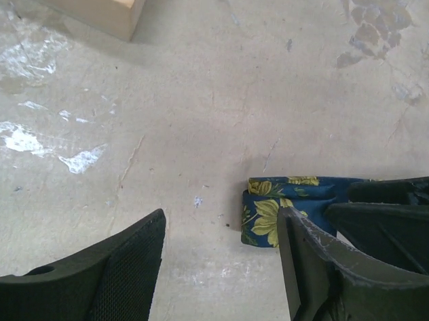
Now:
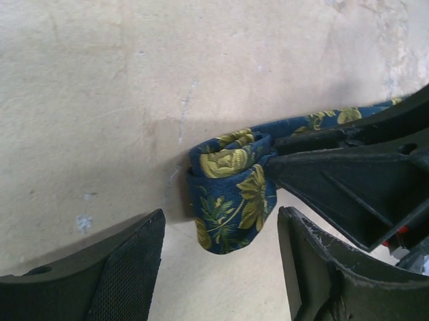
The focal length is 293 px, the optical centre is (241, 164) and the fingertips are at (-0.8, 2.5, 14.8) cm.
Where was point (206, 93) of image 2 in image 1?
[287, 145]
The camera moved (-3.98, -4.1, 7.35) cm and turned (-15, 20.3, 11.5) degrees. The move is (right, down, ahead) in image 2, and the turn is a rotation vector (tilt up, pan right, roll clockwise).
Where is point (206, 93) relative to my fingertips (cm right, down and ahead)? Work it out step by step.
Match in image 1: (287, 145)
Lens distortion: small
Corrected for the turn = (287, 145) rotated by (15, -20.3, -11.5) degrees = (168, 65)
Disparity in x = 168 - 206 = -38 px
Pixels from centre = 168 - 241 = -73 px
Depth = (focal length × move right - pixels from centre × move ahead) / disparity = (293 × (-3.98) - (-73) × 7.35) / (-38) = (-1166.14 - (-536.55)) / (-38) = -629.59 / (-38) = 16.6 cm
Right of the camera = (x - centre x) × depth / focal length = (206 - 241) × 16.6 / 293 = -2.0 cm
Down from the camera = (y - centre y) × depth / focal length = (93 - 164) × 16.6 / 293 = -4.0 cm
From the fingertips = (right, down, depth) - fingertips = (-2.0, -4.0, 16.6) - (-0.8, 2.5, 14.8) = (-1.2, -6.5, 1.8) cm
If I closed now, would that point be between the fingertips? no
